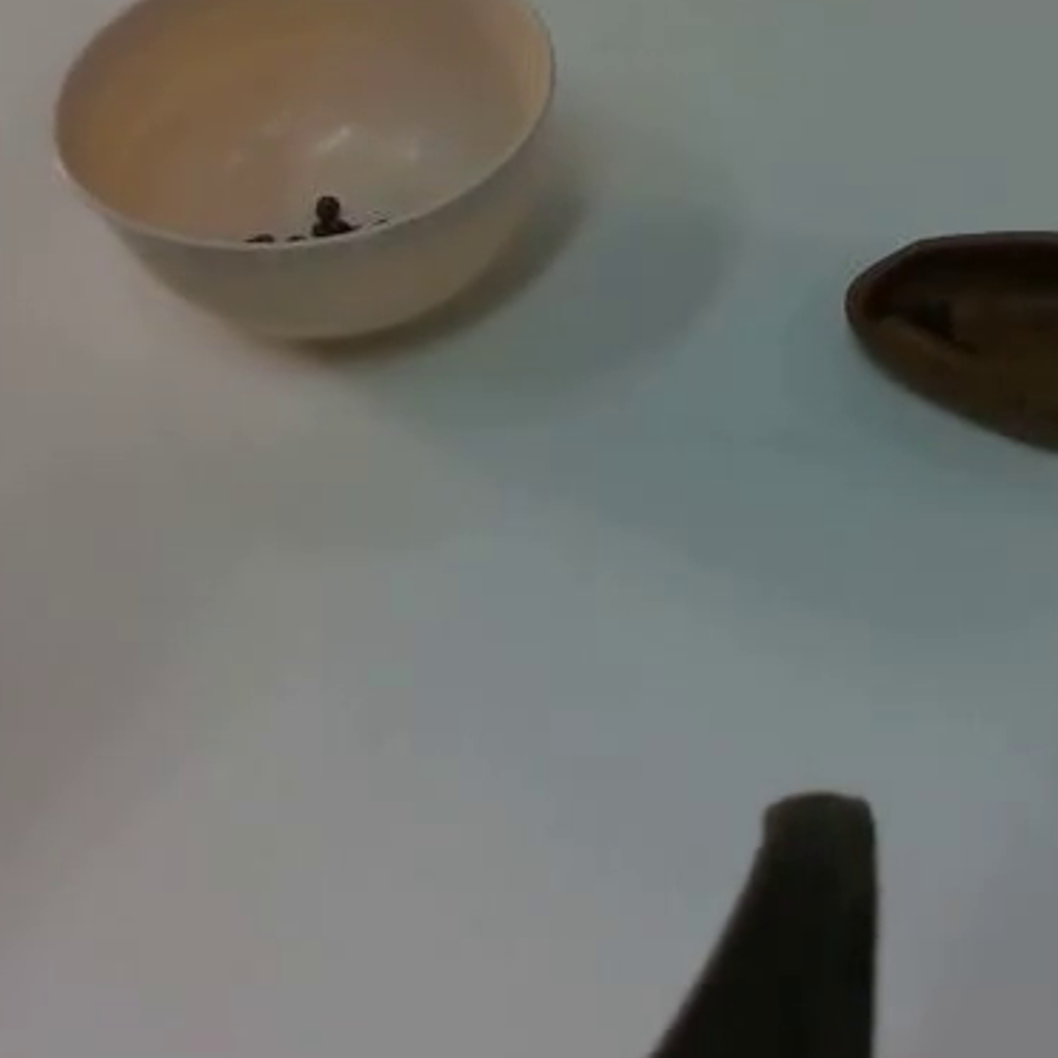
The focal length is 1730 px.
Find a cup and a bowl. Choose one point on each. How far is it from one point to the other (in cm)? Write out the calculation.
Cup: at (1013, 326), depth ≈ 52.4 cm
Bowl: at (209, 89), depth ≈ 56.4 cm
Gap across the image ≈ 26.6 cm
Depth gap = 56.4 - 52.4 = 4.0 cm
Distance = √(gap across the image² + depth gap²) = √(26.6² + 4.0²) = 26.9 cm
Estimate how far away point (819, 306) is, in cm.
54.5
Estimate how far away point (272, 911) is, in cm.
41.5
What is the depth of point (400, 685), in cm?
45.6
